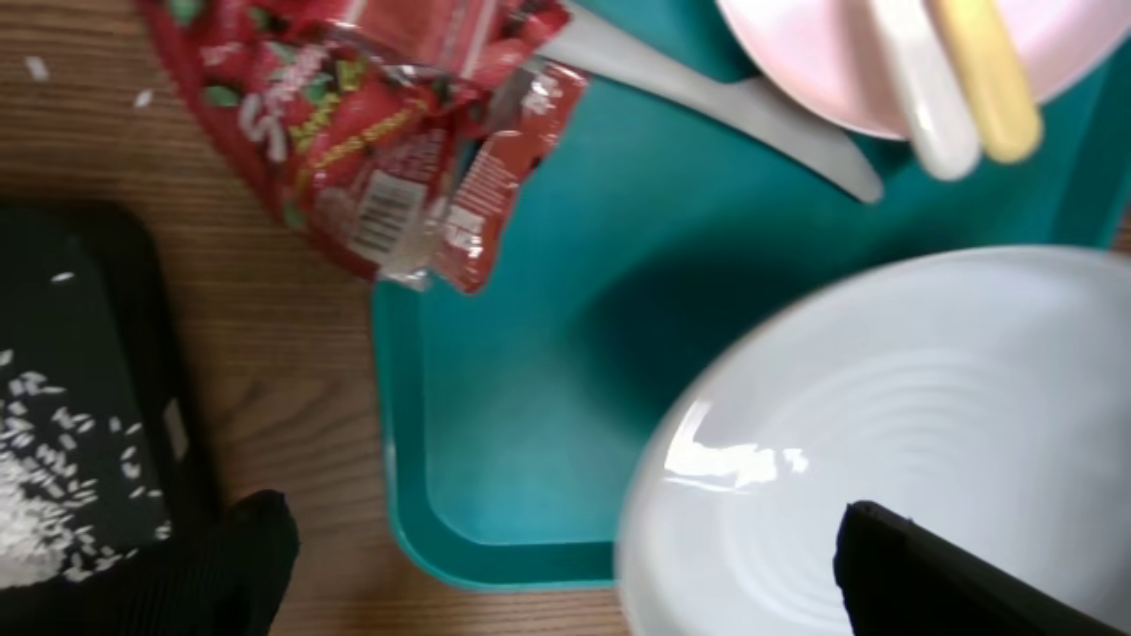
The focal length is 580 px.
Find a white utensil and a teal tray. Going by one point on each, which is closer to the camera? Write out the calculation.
White utensil: at (928, 90), depth ≈ 19.2 cm
Teal tray: at (677, 232), depth ≈ 23.2 cm
Depths: 19.2 < 23.2
Closer: white utensil
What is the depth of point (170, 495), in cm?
20.7
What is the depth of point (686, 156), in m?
0.222
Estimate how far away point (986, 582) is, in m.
0.067
